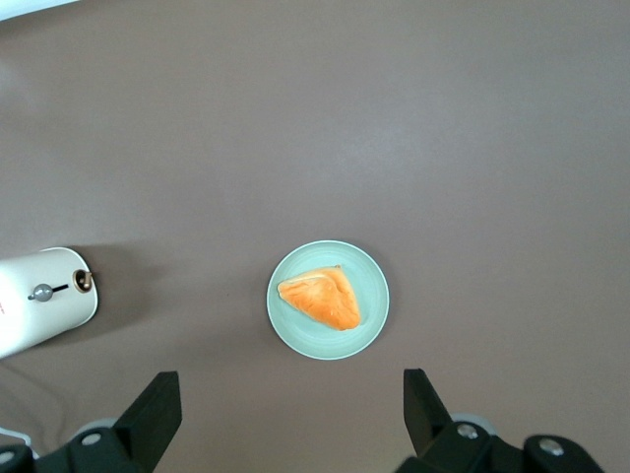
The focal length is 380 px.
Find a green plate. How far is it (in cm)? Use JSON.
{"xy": [369, 290], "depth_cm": 62.7}
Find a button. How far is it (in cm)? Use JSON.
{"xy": [43, 292], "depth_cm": 50.2}
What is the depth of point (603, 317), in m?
0.636
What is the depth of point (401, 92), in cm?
61.0
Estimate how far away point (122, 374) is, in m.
0.657
